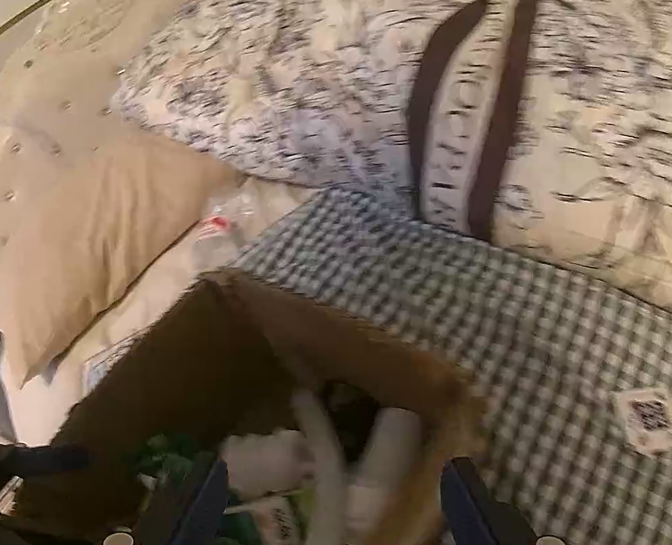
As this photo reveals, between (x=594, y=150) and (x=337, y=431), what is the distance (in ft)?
1.140

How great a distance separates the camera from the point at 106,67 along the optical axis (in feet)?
3.156

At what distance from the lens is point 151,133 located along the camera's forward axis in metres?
0.673

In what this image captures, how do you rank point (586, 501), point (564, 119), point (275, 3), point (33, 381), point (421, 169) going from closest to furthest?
1. point (586, 501)
2. point (564, 119)
3. point (421, 169)
4. point (33, 381)
5. point (275, 3)

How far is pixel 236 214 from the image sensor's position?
23.75 inches

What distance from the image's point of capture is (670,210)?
0.290 meters

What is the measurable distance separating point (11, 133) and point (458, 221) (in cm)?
110.9

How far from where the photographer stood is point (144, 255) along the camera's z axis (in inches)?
23.58

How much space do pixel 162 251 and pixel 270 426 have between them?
0.378 metres

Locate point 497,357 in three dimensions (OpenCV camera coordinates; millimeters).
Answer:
(143, 71, 348)

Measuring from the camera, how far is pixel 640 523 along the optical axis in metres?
0.210

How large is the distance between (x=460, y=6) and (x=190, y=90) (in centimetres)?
42.7

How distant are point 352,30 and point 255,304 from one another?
38.1cm

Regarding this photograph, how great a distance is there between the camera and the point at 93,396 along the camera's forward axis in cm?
26.3

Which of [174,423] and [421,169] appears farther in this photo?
[421,169]

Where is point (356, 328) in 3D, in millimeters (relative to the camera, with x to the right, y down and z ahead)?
(11, 31, 234)

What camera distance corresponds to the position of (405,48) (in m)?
0.425

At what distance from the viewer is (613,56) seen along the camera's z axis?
0.345 metres

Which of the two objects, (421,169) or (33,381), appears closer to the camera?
(421,169)

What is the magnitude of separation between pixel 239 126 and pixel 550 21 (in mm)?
448

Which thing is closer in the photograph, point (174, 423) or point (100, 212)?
point (174, 423)

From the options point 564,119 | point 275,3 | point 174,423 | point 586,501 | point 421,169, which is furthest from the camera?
point 275,3

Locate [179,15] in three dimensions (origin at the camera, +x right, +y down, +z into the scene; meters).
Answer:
(-0.311, -0.546, 0.706)
